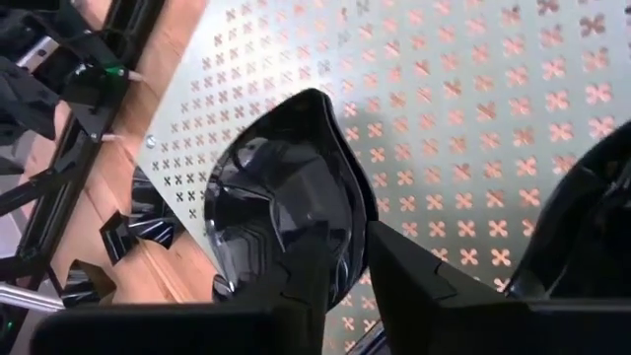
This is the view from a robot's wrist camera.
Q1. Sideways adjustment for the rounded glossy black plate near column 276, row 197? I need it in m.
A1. Probably 0.029 m left.

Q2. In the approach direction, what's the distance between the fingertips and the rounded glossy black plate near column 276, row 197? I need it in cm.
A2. The rounded glossy black plate near column 276, row 197: 2.7 cm.

